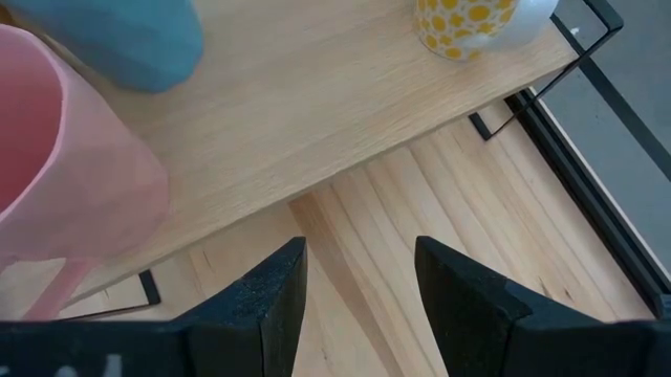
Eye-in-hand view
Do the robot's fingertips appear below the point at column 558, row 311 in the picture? No.
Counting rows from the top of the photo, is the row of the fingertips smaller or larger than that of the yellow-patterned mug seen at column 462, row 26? Larger.
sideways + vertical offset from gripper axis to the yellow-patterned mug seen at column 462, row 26 Right by 6.5 centimeters, up by 7.6 centimeters.
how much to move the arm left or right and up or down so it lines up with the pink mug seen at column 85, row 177 Left by 10.4 centimeters, up by 1.5 centimeters.
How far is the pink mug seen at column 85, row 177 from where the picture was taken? 12.7 centimeters.
